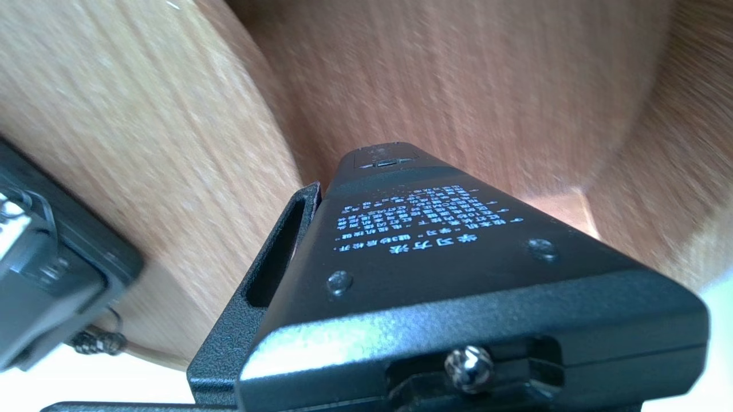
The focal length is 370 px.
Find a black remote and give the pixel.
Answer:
(436, 241)

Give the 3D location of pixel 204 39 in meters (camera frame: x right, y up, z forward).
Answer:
(-0.075, 0.080, 0.169)

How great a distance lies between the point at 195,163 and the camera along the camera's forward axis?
0.21 m

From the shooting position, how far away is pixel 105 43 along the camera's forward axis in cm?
18.3

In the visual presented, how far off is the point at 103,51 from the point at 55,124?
0.07 m

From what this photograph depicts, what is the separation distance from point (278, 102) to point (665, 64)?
0.731 feet

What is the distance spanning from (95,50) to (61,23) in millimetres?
19

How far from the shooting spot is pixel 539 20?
0.22 meters

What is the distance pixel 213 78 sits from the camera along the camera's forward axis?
179 mm

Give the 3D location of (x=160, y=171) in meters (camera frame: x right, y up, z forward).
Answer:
(-0.125, 0.025, 0.222)

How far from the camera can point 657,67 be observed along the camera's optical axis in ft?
0.72

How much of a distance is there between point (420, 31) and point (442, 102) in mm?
48

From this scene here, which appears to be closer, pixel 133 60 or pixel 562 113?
pixel 133 60

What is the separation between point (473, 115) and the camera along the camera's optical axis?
0.840ft

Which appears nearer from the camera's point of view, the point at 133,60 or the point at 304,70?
the point at 133,60

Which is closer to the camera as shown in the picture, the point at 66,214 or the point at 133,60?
the point at 133,60

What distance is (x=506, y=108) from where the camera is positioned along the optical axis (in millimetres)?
249

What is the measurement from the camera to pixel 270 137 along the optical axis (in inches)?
7.40
